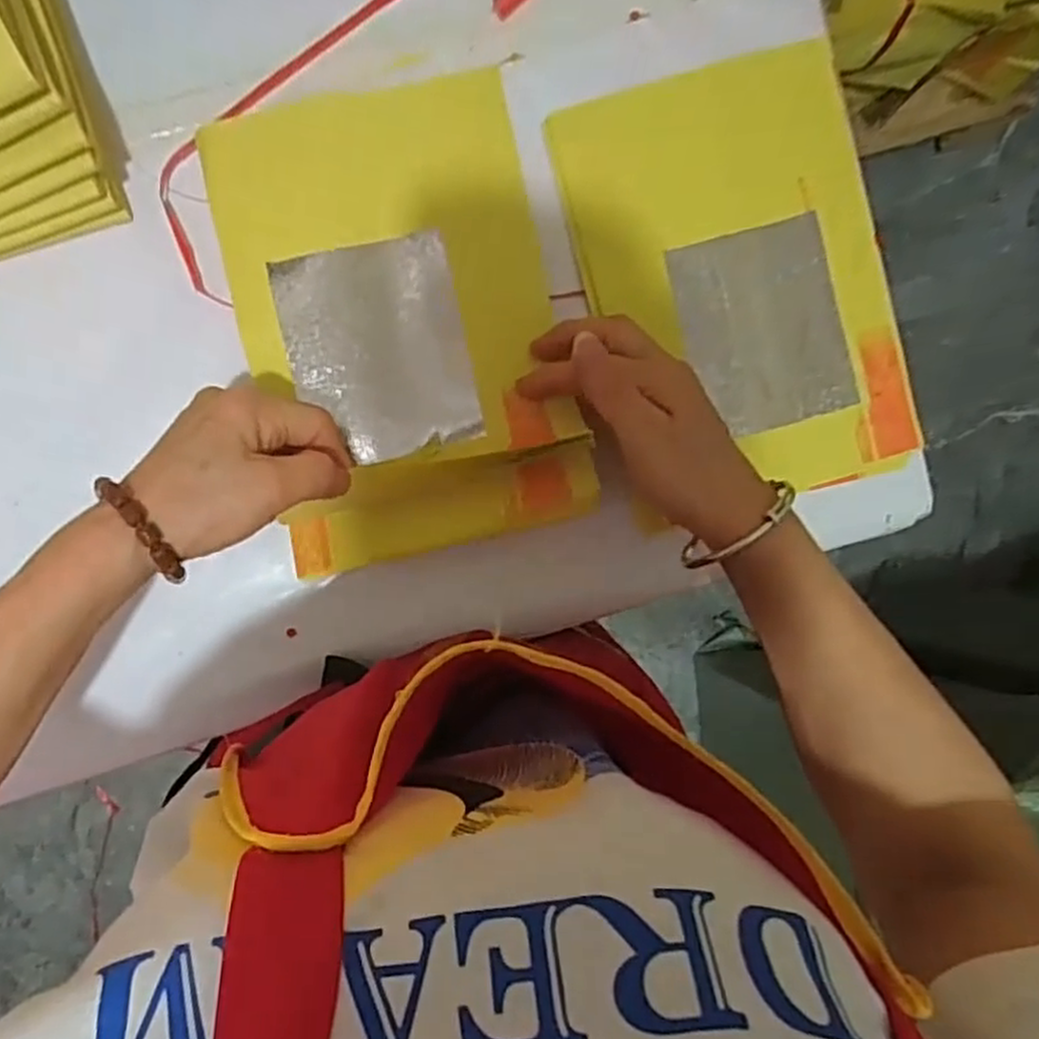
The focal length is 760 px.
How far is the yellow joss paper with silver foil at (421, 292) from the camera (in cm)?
37.9
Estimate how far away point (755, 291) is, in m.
0.410
